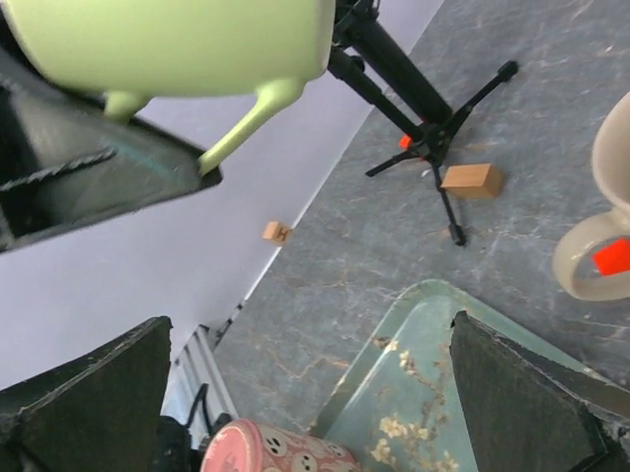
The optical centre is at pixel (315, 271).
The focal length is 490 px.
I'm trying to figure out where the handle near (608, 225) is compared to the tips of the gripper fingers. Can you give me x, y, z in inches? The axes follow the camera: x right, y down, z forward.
5.9, -1.6, 3.7
